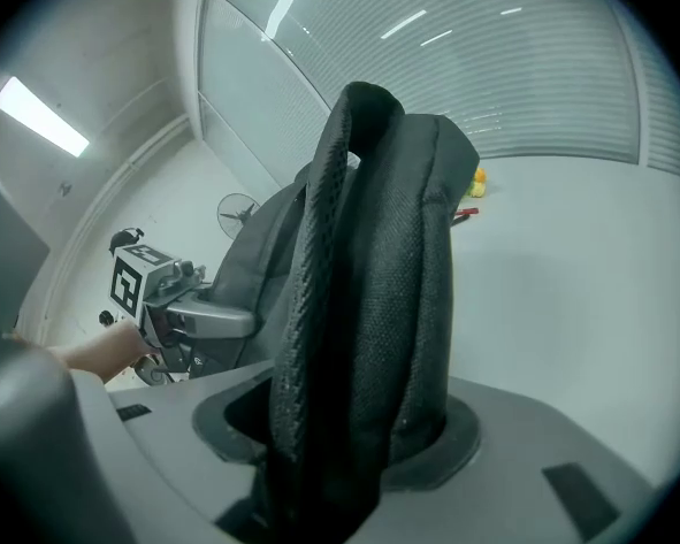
How far back from the lens is pixel (185, 288)? (in centimeters) Answer: 17.5 centimetres
What's the as-the-crow-flies distance from pixel (211, 396) to pixel (185, 288)? (in centimeters) Answer: 19.2 centimetres
what's the real distance pixel (292, 142) to pixel (215, 174)
(in centimeters) Answer: 193.7 centimetres
